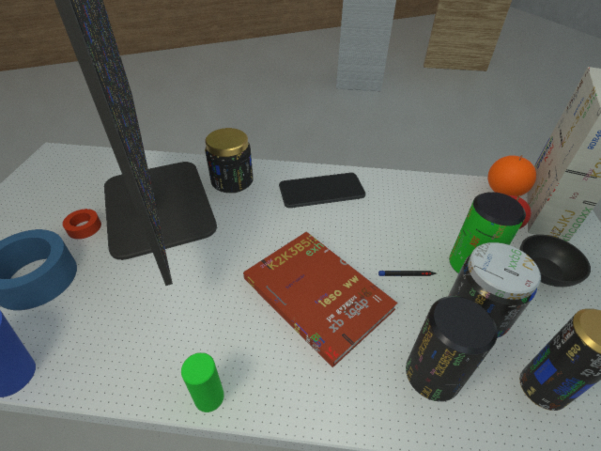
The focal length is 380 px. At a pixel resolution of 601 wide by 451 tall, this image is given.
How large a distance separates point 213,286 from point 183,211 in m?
0.166

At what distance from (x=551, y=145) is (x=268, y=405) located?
0.621 meters

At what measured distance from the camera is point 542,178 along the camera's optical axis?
25.53 inches

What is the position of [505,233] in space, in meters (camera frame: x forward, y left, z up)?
(0.493, -0.266, -0.010)

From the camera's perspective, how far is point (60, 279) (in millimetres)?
533

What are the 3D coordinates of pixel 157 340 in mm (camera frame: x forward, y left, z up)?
(491, 185, -149)

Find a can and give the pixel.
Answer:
(450, 348)

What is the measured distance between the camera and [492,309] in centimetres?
45.1

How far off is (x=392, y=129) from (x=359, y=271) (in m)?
1.768

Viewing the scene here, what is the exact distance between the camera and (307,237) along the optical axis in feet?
1.983

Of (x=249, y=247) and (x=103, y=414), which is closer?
(x=103, y=414)

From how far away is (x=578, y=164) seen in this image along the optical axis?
0.538 metres

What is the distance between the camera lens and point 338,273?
0.553m

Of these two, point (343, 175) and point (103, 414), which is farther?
point (343, 175)

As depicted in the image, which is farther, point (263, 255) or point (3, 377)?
point (263, 255)

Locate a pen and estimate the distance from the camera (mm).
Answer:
[406, 272], 567 mm

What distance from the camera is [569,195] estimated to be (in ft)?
1.877

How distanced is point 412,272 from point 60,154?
733 millimetres

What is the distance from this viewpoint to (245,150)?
26.14 inches
